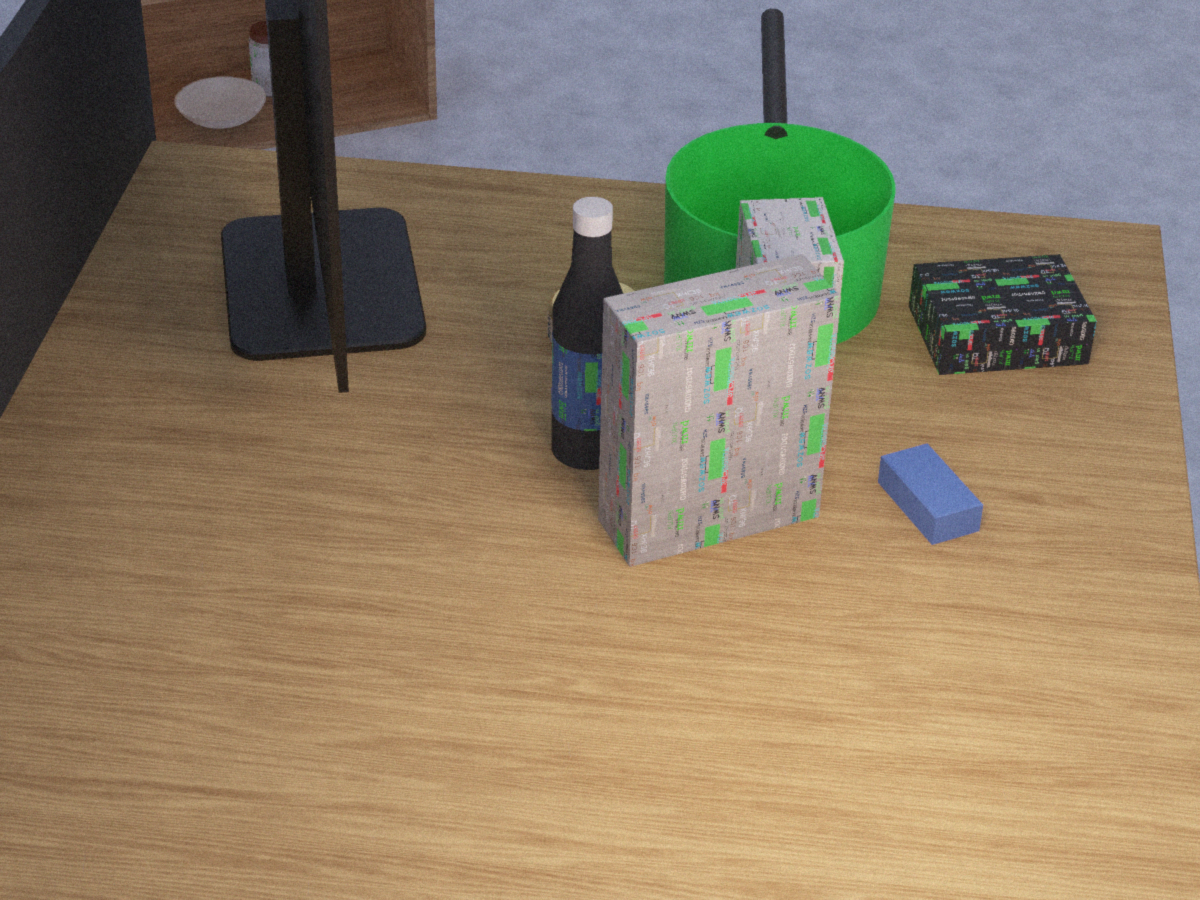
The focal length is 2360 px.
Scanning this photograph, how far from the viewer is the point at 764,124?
213.0cm

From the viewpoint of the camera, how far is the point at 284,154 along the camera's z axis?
199.7cm

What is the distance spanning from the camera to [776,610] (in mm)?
1784

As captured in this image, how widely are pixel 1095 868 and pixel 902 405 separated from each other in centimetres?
52.2

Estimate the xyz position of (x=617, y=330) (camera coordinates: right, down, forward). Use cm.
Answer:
(1.3, -8.7, 172.2)

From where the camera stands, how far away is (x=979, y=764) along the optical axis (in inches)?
65.33

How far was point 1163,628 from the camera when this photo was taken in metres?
1.776

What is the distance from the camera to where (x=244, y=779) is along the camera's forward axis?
163.4cm

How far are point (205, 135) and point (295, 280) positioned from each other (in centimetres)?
183.5

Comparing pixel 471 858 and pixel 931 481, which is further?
pixel 931 481

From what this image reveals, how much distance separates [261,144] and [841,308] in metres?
1.977

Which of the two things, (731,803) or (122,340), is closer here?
(731,803)

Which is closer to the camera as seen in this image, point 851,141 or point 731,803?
point 731,803

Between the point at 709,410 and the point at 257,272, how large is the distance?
54.3 centimetres

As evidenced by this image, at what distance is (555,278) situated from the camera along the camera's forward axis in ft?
6.999

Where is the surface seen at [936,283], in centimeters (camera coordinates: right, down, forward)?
(29.3, -14.5, 205.4)

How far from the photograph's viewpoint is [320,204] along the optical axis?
6.117 feet
